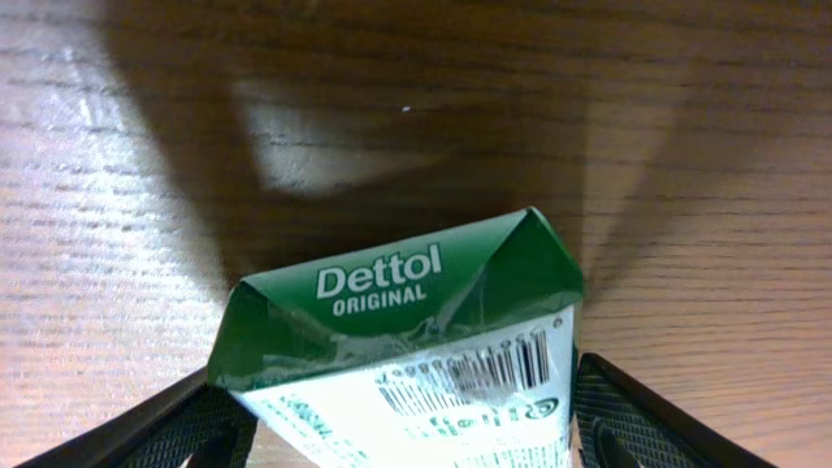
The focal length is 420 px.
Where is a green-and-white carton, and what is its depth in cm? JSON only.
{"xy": [397, 351], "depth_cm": 5.9}
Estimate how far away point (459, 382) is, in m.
0.066
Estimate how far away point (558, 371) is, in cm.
6.7
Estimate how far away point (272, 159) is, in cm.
6.6
